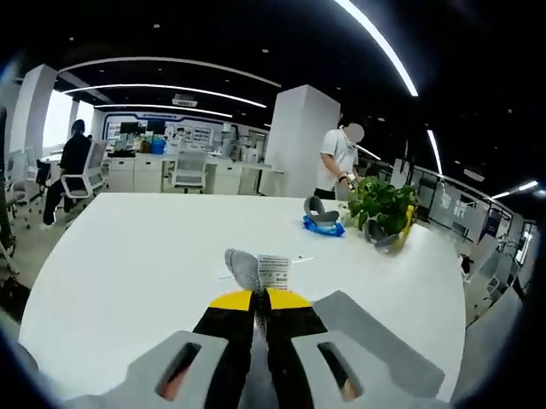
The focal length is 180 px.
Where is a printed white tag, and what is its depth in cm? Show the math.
Position in the image: (274, 271)
Endpoints: (258, 270), (289, 273)
Apparent span = √((289 − 258)² + (273 − 270)²) = 31 px
True span ≈ 2.2 cm
Depth = focal length × true span ÷ apparent span = 180 × 2.2 ÷ 31 = 12.8 cm
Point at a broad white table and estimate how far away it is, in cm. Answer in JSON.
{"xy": [128, 273], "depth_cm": 27.0}
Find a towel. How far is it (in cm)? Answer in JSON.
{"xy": [245, 268], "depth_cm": 12.5}
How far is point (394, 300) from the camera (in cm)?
33.1
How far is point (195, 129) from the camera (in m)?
5.55
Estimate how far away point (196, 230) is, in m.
0.53
